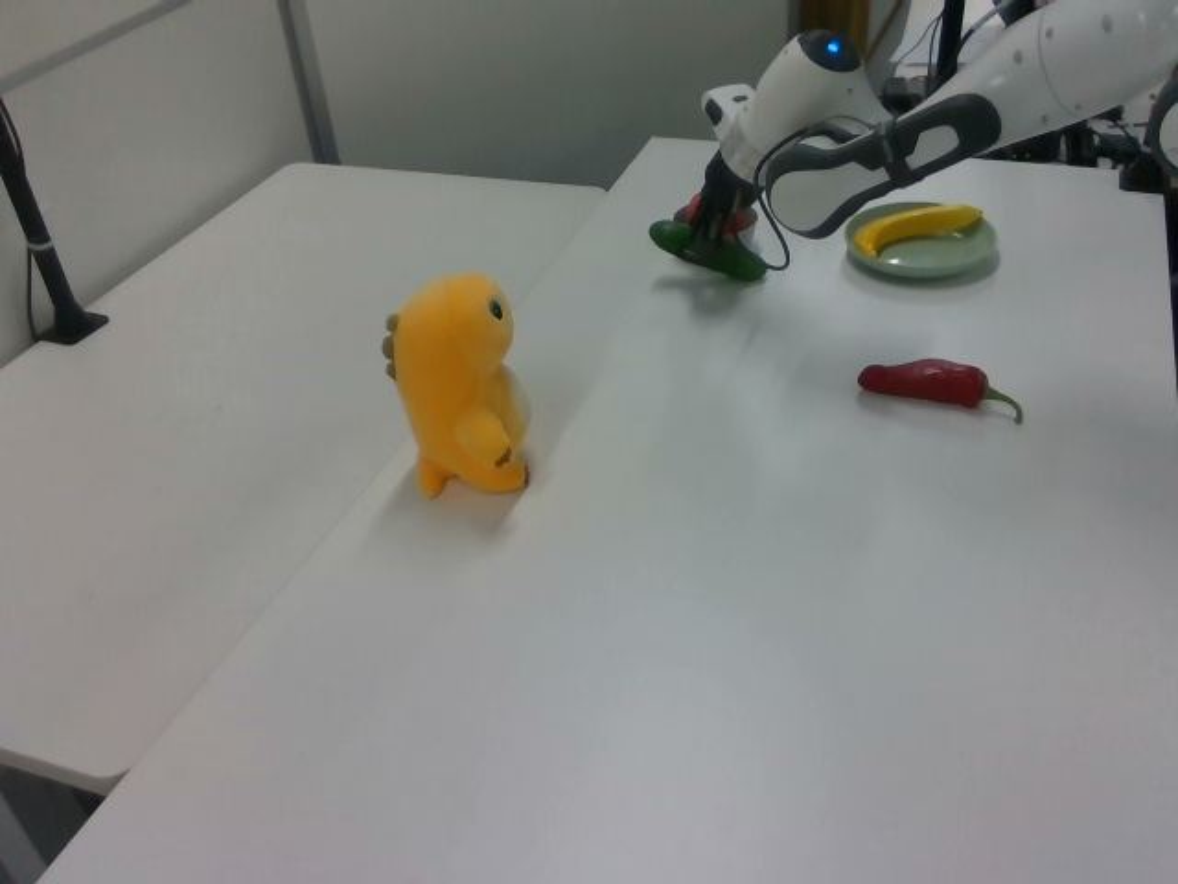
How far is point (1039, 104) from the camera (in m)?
1.025
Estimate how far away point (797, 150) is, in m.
1.175
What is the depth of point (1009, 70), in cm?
102.5
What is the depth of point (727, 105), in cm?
130.6
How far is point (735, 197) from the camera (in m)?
1.348
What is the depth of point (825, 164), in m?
1.141
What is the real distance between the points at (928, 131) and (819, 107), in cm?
16.9
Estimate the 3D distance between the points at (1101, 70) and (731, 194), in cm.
45.9
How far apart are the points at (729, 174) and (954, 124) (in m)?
0.326
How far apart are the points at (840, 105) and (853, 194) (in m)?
0.122
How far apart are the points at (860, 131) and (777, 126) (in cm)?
9.2
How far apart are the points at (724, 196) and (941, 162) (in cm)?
32.5
